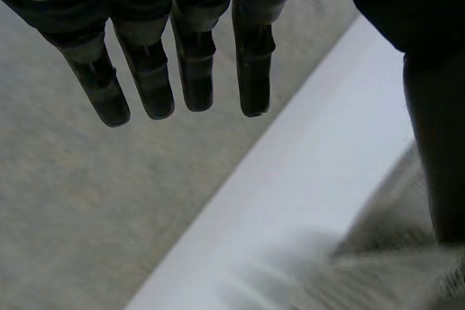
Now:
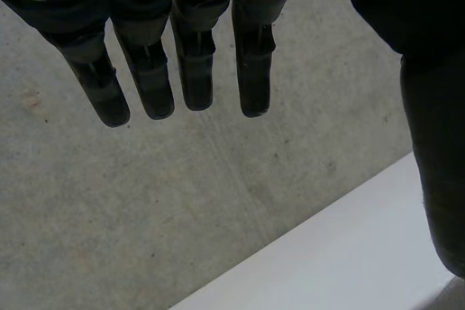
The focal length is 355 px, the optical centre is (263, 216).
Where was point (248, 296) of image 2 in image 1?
[278, 166]
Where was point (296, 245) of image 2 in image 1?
[310, 99]
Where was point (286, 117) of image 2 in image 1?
out of view
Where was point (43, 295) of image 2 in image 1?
[52, 247]
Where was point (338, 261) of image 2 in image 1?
[371, 84]
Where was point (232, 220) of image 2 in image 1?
[226, 100]
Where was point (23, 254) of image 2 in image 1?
[8, 210]
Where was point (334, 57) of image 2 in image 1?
out of view
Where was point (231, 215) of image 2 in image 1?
[223, 95]
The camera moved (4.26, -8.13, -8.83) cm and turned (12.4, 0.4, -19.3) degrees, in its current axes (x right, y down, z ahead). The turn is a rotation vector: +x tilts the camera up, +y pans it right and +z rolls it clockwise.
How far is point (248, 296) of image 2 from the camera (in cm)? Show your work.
Same point in image 1: (278, 166)
Lens distortion: small
Corrected for the turn = (278, 166) rotated by (-12.4, -0.4, 19.3) degrees = (278, 249)
Shift in y = 249 - 296 = -47 px
Pixels from centre = 249 - 216 = 33 px
Depth = (focal length * move down - pixels from centre * move ahead) / shift = (355 * (-8.13) - 33 * (-8.83)) / (-47) = (-2886.15 - (-291.39)) / (-47) = -2594.76 / (-47) = 55.2 cm
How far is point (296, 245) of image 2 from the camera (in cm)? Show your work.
Same point in image 1: (310, 99)
Lens distortion: small
Corrected for the turn = (310, 99) rotated by (-12.4, -0.4, 19.3) degrees = (328, 199)
Shift in y = 199 - 245 = -46 px
Pixels from centre = 199 - 216 = -17 px
Depth = (focal length * move down - pixels from centre * move ahead) / shift = (355 * (-8.13) - (-17) * (-8.83)) / (-46) = (-2886.15 - 150.11) / (-46) = -3036.26 / (-46) = 66.0 cm
